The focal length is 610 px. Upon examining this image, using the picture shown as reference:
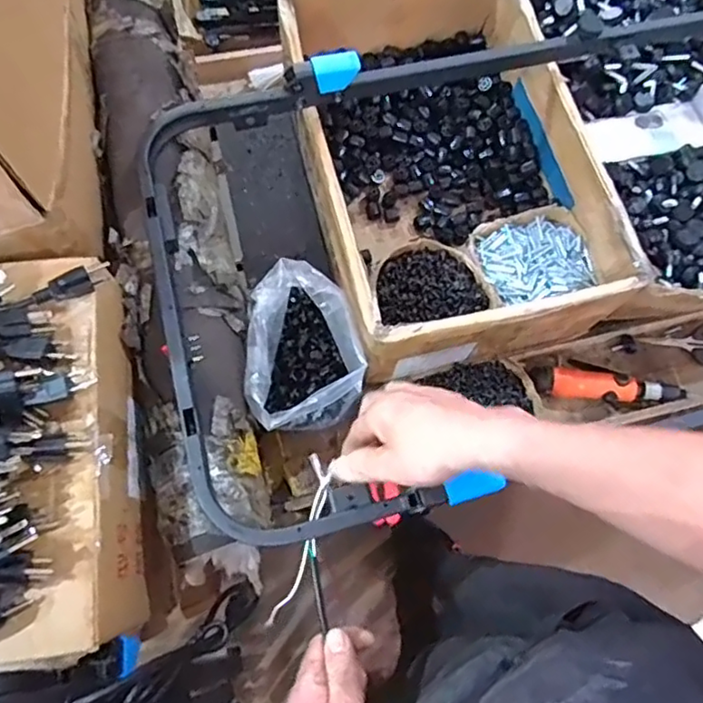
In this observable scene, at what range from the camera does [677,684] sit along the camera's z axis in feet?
1.029

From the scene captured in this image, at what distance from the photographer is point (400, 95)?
2.954 feet

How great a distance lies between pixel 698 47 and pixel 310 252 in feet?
2.262

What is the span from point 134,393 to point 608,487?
46.0cm

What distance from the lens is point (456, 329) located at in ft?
2.175

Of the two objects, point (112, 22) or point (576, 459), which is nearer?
point (576, 459)

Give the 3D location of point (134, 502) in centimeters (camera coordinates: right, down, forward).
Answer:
(-21.4, 14.7, 61.0)

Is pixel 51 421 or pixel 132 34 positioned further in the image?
pixel 132 34

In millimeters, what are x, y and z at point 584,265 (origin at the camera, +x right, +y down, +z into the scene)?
(307, -114, 790)

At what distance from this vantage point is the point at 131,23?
0.757m

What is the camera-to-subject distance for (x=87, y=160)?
2.282ft

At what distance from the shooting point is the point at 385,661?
135.5 centimetres

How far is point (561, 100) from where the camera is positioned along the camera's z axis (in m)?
0.776

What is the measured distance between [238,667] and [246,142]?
1.055 meters

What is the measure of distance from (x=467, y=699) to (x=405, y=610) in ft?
2.068

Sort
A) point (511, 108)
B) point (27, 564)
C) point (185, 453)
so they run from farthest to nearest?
point (511, 108)
point (185, 453)
point (27, 564)

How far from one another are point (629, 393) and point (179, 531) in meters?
0.604

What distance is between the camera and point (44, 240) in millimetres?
597

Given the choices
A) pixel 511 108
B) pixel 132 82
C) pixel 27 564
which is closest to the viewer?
pixel 27 564

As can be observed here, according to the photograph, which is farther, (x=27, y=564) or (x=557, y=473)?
(x=27, y=564)

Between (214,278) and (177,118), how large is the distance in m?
0.190

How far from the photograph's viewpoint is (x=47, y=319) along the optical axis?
55.1 centimetres

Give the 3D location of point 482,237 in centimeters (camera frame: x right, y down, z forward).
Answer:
(17.7, -15.6, 81.2)
